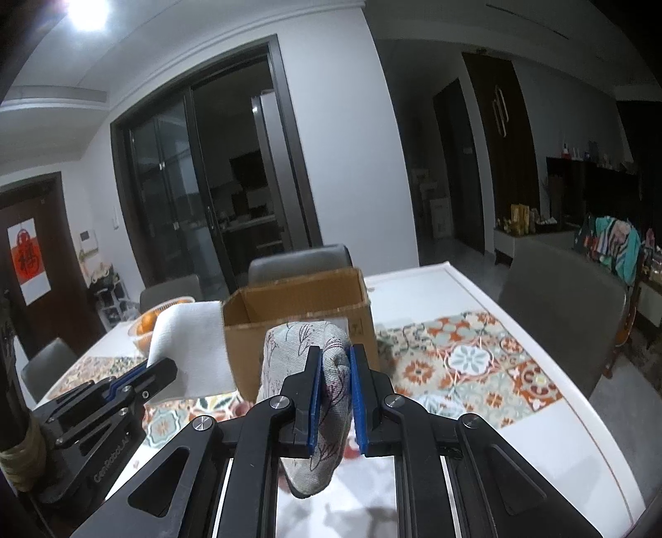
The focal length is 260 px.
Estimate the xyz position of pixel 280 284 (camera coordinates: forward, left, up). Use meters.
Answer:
(0.451, 0.097, 0.002)

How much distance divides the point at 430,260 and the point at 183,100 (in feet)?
9.561

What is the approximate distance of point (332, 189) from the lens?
4.757 feet

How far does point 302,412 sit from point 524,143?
119.08 inches

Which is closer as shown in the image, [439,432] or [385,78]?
[439,432]

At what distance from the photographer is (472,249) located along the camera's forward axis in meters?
2.890

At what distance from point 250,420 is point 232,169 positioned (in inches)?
154.34

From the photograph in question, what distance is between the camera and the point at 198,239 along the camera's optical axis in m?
1.710

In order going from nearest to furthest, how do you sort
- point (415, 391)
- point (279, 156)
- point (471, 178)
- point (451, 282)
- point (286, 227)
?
point (415, 391), point (451, 282), point (279, 156), point (286, 227), point (471, 178)

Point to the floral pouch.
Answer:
[289,355]

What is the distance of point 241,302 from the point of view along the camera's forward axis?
17.94 inches

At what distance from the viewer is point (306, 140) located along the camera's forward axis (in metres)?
1.337

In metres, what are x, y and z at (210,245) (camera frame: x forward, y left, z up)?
(1.729, 0.927, 0.299)

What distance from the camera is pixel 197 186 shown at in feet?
5.020

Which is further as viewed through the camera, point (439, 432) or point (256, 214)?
point (256, 214)

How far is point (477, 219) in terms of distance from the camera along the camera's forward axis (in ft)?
8.621

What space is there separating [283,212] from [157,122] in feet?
4.423

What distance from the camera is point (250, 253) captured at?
3.593 metres
